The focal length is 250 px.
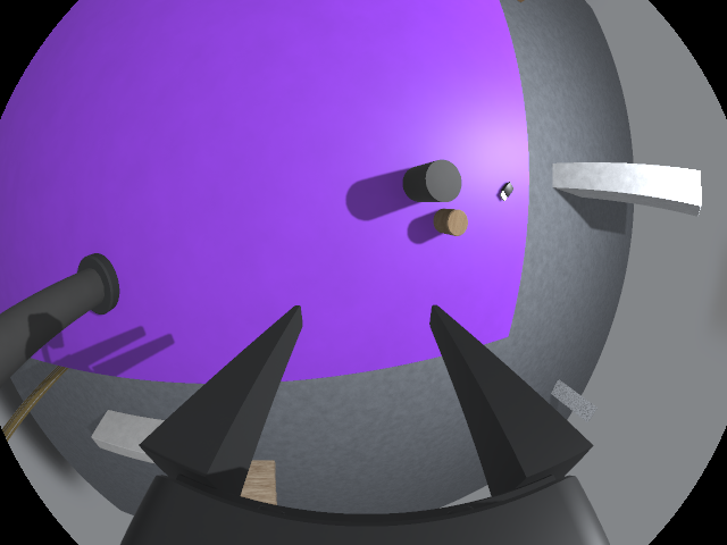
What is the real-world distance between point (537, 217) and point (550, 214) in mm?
180

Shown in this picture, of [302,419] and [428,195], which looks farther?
[302,419]

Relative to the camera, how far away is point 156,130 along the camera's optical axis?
7.66 inches

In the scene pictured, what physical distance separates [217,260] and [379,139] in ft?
0.825

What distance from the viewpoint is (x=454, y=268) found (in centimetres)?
35.3

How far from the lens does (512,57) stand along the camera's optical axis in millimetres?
280

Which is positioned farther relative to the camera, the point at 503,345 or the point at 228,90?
the point at 503,345

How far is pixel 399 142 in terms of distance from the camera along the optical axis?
0.283 meters

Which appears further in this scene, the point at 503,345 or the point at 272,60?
the point at 503,345

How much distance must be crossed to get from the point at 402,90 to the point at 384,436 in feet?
6.458

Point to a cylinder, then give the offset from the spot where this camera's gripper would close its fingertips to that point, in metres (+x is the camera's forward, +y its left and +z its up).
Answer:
(450, 221), offset (0.156, -0.108, 0.088)

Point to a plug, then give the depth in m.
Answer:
[506,191], 0.336 m

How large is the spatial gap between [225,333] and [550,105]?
7.728 feet

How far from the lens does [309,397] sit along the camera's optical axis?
128.9cm

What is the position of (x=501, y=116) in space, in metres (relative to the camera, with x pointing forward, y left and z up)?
(0.308, -0.232, 0.262)

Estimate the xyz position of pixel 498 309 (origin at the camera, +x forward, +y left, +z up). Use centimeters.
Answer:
(40.5, -24.9, -6.8)

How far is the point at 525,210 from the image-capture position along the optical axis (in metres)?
0.366

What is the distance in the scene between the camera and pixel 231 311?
0.933ft

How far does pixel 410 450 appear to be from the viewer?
171.1 centimetres
